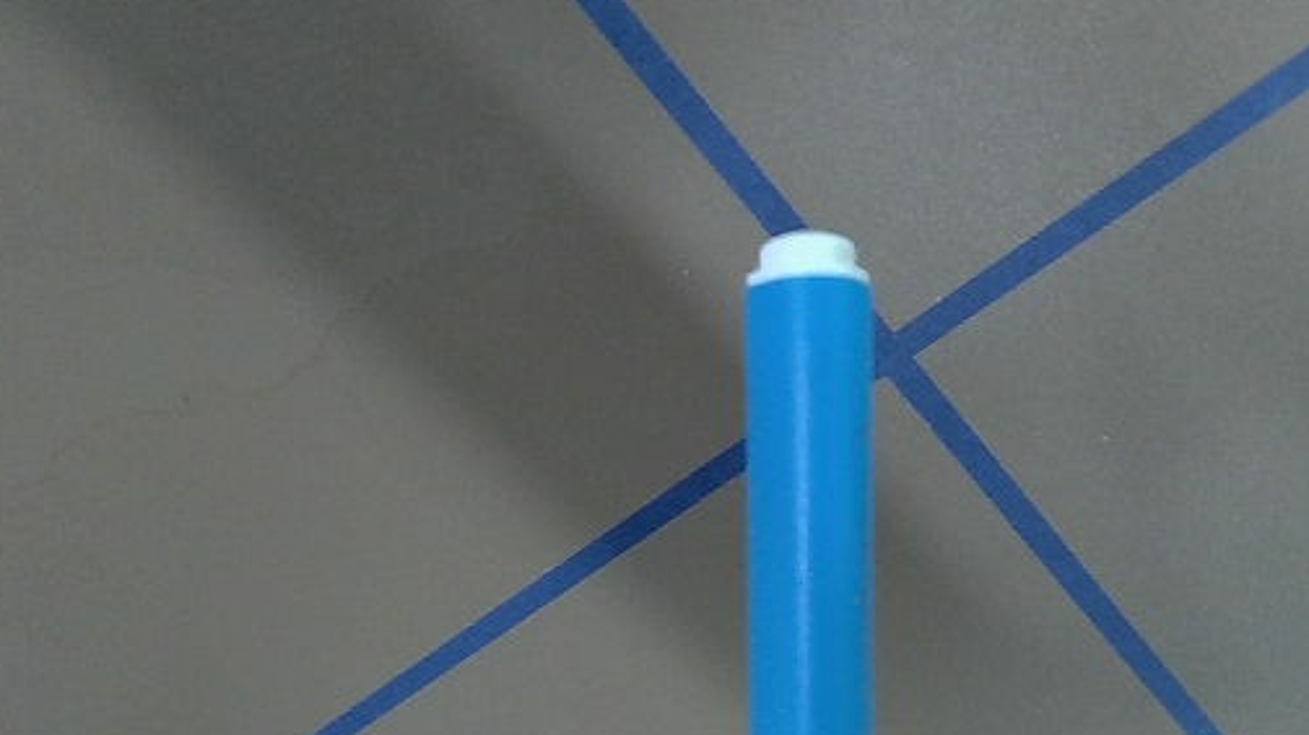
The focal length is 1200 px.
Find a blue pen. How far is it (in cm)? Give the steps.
Location: (809, 289)
Opposite edges: (752, 688), (872, 688)
Apparent span = 872 − 752 = 120 px
True span ≈ 1.3 cm
Distance = focal length × true span / apparent span = 1200 × 1.3 / 120 = 13.0 cm
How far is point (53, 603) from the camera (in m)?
0.442
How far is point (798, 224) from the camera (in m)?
0.346
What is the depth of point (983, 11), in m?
0.311
